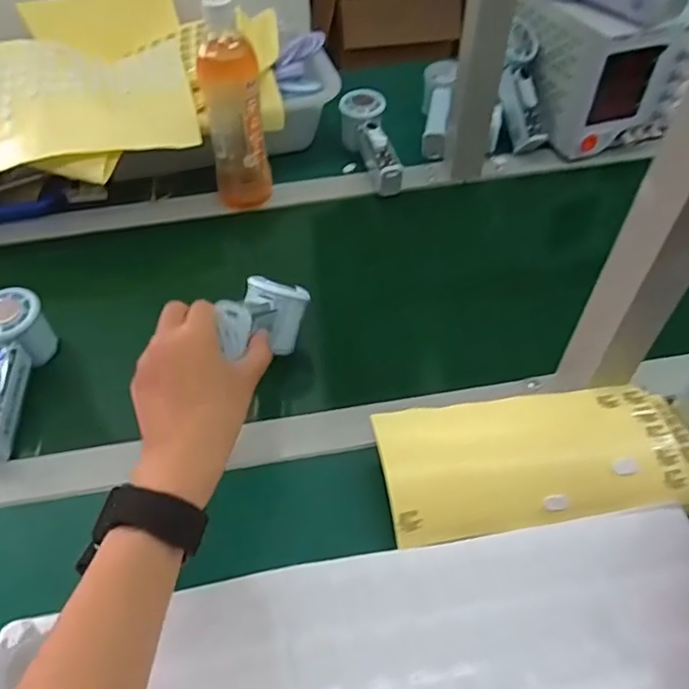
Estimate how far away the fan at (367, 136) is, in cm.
71.7
